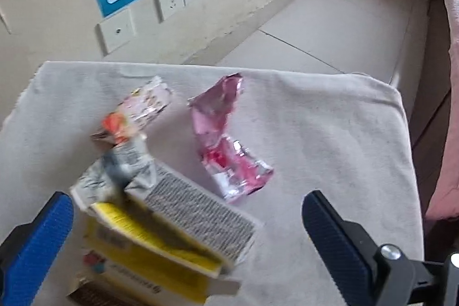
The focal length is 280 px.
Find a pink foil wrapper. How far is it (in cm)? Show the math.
Pixel: (235, 169)
Edge pixels: (211, 86), (247, 195)
Size in the image = sqrt((247 - 211)**2 + (195 - 86)**2) = 115 px
True size ~ 11.6 cm
Distance = focal length * true size / size in the image = 280 * 11.6 / 115 = 28.2 cm
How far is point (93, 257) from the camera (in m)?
0.213
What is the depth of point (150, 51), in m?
0.761
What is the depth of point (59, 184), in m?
0.287
